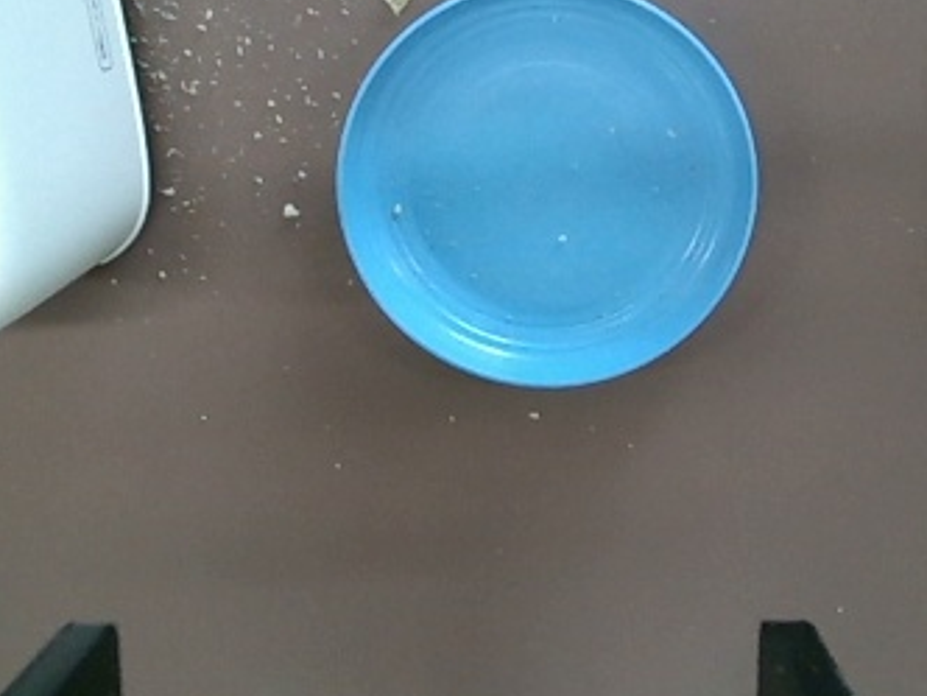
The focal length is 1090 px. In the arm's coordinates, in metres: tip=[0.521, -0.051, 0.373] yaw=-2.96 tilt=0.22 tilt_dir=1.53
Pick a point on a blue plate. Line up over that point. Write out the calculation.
Blue plate: at (548, 155)
Where the gripper would land: (528, 132)
Gap right in the picture ≈ 0.009 m
Gap up in the picture ≈ -0.011 m
Picture right, in the arm's axes = (cos(yaw), sin(yaw)) = (cos(-2.96), sin(-2.96)) = (-0.984, -0.181)
Picture up, in the arm's axes = (-sin(yaw), cos(yaw)) = (0.181, -0.984)
Move = gap right × picture right + gap up × picture up = 0.009 × (-0.984, -0.181) + (-0.011) × (0.181, -0.984) = (-0.011, 0.009) m
New position = tip + move = (0.521, -0.051) + (-0.011, 0.009) = (0.510, -0.042) m
Distance to move = √((-0.011)² + 0.009²) = 0.014 m
Lined up already (within 0.02 m)? 0.014 < 0.02, so yes
